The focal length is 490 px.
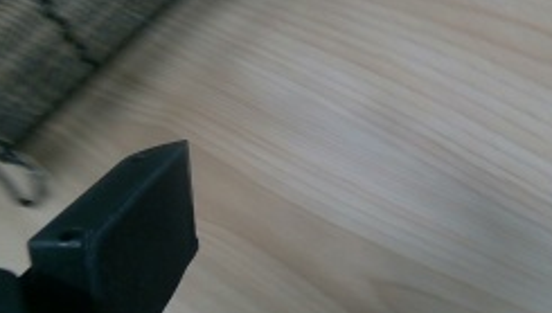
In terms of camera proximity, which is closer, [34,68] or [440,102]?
[440,102]

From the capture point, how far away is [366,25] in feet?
0.70

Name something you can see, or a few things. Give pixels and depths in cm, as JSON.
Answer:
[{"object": "basket", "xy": [25, 23], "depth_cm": 25.2}]

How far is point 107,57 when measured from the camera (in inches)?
9.10

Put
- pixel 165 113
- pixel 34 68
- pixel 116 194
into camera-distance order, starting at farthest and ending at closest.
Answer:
pixel 34 68 > pixel 165 113 > pixel 116 194

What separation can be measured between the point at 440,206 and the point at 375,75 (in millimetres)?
63

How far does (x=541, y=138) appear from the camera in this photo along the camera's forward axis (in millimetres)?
171

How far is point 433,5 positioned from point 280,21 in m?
0.07

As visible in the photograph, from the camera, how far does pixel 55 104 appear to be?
22.3 cm

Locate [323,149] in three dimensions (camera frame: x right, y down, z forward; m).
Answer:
(0.019, -0.003, 0.188)

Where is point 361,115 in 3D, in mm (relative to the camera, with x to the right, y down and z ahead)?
(34, -16, 191)

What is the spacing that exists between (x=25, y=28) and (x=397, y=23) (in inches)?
7.01

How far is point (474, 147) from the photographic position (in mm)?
175

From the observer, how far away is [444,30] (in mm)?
203

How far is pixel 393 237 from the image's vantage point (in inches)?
6.51

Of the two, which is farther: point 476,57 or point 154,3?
point 154,3

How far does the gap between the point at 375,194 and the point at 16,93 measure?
0.542 ft

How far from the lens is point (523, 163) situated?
16.8 centimetres
